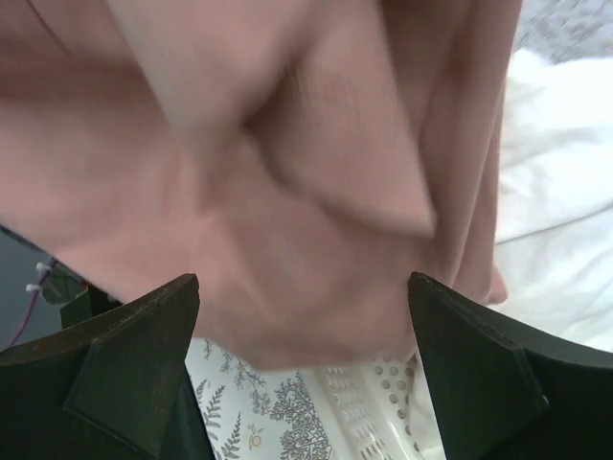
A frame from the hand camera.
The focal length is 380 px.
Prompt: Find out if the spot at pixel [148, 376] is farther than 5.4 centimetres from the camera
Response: Yes.

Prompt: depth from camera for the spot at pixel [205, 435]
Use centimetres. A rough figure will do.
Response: 32

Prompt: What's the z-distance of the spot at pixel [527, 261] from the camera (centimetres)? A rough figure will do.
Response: 23

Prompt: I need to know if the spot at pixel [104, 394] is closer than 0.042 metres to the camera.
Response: No.

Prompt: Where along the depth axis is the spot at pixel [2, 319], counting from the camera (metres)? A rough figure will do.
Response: 0.46

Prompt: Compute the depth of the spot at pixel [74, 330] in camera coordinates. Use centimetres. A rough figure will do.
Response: 9

